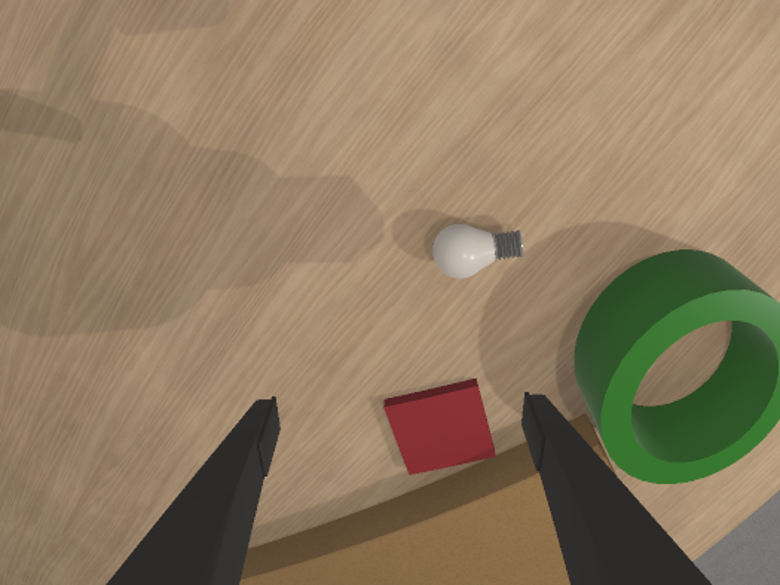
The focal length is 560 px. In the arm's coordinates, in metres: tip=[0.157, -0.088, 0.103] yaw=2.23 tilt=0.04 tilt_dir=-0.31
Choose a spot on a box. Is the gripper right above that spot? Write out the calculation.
Box: pixel (427, 551)
Where the gripper would land: (406, 225)
Offset right in the image: about 0.009 m
Offset up in the image: about -0.176 m
Image right, in the arm's axes = (cos(yaw), sin(yaw)) = (cos(2.23), sin(2.23)) = (-0.612, 0.790)
Image up, in the arm's axes = (-sin(yaw), cos(yaw)) = (-0.790, -0.612)
Move = offset right * image right + offset up * image up = 0.009 * (-0.612, 0.790) + (-0.176) * (-0.790, -0.612) = (0.134, 0.115) m
Goal = tip + move = (0.157, -0.088) + (0.134, 0.115) = (0.291, 0.027) m
Distance to move = sqrt(0.134^2 + 0.115^2) = 0.177 m
Lined up (within 0.02 m)? 0.177 >= 0.02, so no
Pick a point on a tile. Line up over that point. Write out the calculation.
Tile: pixel (440, 426)
Where the gripper would land: (406, 225)
Offset right in the image: about 0.015 m
Offset up in the image: about -0.103 m
Image right, in the arm's axes = (cos(yaw), sin(yaw)) = (cos(2.23), sin(2.23)) = (-0.612, 0.790)
Image up, in the arm's axes = (-sin(yaw), cos(yaw)) = (-0.790, -0.612)
Move = offset right * image right + offset up * image up = 0.015 * (-0.612, 0.790) + (-0.103) * (-0.790, -0.612) = (0.072, 0.075) m
Goal = tip + move = (0.157, -0.088) + (0.072, 0.075) = (0.229, -0.013) m
Distance to move = sqrt(0.072^2 + 0.075^2) = 0.104 m
Lined up before moving (within 0.02 m)? 0.104 >= 0.02, so no
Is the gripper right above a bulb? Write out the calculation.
Bulb: pixel (473, 250)
Where the gripper would land: (406, 225)
Offset right in the image: about 0.027 m
Offset up in the image: about -0.004 m
Image right, in the arm's axes = (cos(yaw), sin(yaw)) = (cos(2.23), sin(2.23)) = (-0.612, 0.790)
Image up, in the arm's axes = (-sin(yaw), cos(yaw)) = (-0.790, -0.612)
Move = offset right * image right + offset up * image up = 0.027 * (-0.612, 0.790) + (-0.004) * (-0.790, -0.612) = (-0.013, 0.024) m
Goal = tip + move = (0.157, -0.088) + (-0.013, 0.024) = (0.144, -0.064) m
Distance to move = sqrt((-0.013)^2 + 0.024^2) = 0.027 m
Lined up (within 0.02 m)? 0.027 >= 0.02, so no
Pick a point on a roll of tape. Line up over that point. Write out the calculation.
Roll of tape: pixel (721, 401)
Where the gripper would land: (406, 225)
Offset right in the image: about 0.162 m
Offset up in the image: about -0.089 m
Image right, in the arm's axes = (cos(yaw), sin(yaw)) = (cos(2.23), sin(2.23)) = (-0.612, 0.790)
Image up, in the arm's axes = (-sin(yaw), cos(yaw)) = (-0.790, -0.612)
Move = offset right * image right + offset up * image up = 0.162 * (-0.612, 0.790) + (-0.089) * (-0.790, -0.612) = (-0.029, 0.182) m
Goal = tip + move = (0.157, -0.088) + (-0.029, 0.182) = (0.128, 0.094) m
Distance to move = sqrt((-0.029)^2 + 0.182^2) = 0.184 m
Lined up before moving (within 0.02 m)? 0.184 >= 0.02, so no
